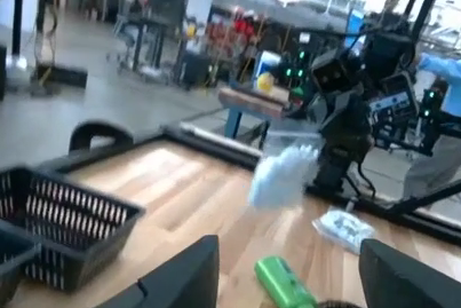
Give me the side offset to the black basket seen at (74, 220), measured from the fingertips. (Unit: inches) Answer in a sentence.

Lining my fingers up with the black basket seen at (74, 220) takes a sideways move of 8.3 in left.

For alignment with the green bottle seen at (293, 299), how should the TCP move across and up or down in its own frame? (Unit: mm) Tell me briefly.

Shift 27 mm right and 173 mm down.

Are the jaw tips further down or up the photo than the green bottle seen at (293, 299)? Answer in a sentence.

In the photo, the jaw tips appear further up.

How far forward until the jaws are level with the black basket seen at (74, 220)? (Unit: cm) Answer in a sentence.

The remaining forward travel before the fingers are even with the black basket seen at (74, 220) is 27.5 cm.

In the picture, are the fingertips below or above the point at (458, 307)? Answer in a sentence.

The fingertips appear above the point at (458, 307) in the picture.

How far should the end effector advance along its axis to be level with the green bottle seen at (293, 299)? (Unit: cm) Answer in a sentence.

The axial distance from the jaws to the green bottle seen at (293, 299) is 22.3 cm.

